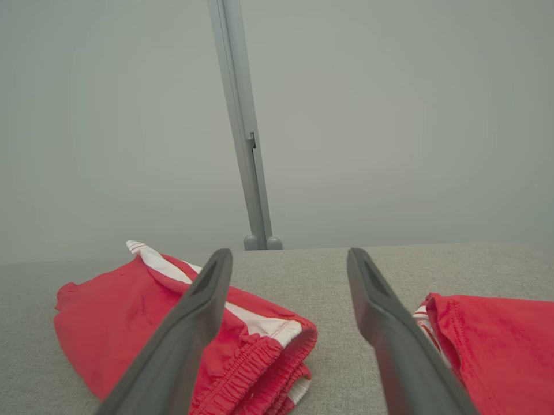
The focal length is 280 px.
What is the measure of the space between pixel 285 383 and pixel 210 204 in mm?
614

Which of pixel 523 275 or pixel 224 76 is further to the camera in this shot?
pixel 224 76

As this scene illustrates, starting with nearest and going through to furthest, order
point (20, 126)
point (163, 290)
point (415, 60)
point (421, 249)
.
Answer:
point (163, 290) < point (421, 249) < point (415, 60) < point (20, 126)

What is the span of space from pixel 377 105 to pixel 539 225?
47.2cm

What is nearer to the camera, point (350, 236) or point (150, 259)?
point (150, 259)

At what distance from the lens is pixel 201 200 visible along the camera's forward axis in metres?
0.750

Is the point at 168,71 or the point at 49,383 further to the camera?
the point at 168,71

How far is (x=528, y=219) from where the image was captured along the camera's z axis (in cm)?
62.0

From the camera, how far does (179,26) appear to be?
60.4cm

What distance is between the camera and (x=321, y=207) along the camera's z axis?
2.270 ft

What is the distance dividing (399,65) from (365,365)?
54.8 cm

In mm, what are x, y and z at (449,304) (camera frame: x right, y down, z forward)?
(139, 78, 219)

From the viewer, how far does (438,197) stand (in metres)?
0.636

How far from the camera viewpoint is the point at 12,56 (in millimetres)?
677

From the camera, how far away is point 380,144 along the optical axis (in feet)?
2.016

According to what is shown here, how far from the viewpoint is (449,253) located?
377 millimetres

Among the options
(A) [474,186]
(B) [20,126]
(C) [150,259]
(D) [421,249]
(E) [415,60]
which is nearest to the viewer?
(C) [150,259]

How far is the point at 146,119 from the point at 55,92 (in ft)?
0.771

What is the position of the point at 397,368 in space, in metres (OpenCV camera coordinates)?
(0.028, 0.037, 0.062)

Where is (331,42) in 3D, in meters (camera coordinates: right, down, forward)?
(0.103, -0.315, 0.561)

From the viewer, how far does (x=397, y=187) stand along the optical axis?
0.643 m

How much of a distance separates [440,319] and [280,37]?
56.4 centimetres

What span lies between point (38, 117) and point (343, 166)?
765mm
